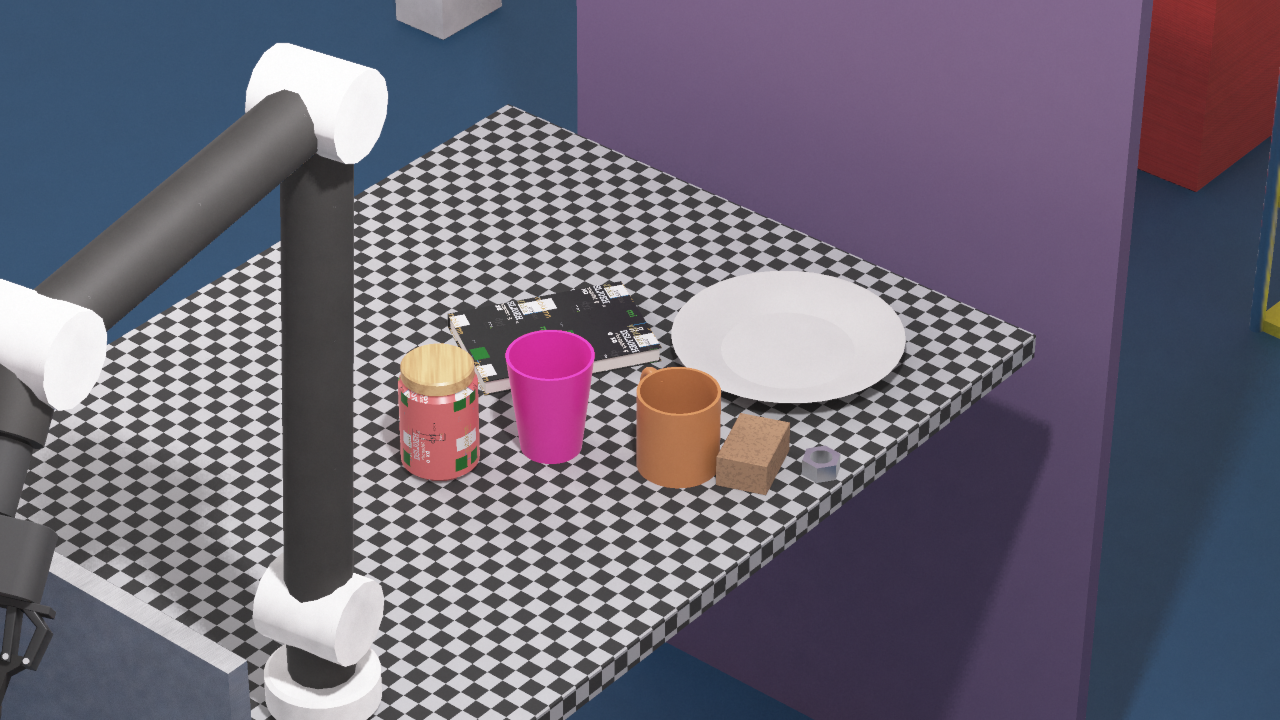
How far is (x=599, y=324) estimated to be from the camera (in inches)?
141.42

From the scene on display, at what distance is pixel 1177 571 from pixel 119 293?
212.9 cm

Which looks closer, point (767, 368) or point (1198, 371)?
point (767, 368)

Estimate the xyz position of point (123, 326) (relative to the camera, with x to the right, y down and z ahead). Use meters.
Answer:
(-0.691, -0.045, 4.958)

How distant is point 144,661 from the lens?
9.241ft

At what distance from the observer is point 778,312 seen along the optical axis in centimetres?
363.2

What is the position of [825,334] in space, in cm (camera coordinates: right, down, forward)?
(18.0, -2.5, 360.1)

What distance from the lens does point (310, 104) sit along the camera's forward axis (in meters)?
2.816

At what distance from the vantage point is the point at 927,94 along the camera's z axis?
3738 millimetres

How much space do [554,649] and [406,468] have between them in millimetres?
290

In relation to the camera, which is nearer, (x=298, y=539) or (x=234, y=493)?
(x=298, y=539)

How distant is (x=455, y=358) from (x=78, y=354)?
75.4 cm

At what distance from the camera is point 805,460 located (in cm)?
341.0

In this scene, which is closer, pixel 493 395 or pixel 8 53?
pixel 493 395

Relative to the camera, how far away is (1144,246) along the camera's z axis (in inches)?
201.85

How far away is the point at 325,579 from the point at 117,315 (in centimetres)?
42.7

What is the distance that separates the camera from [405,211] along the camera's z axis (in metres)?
3.788
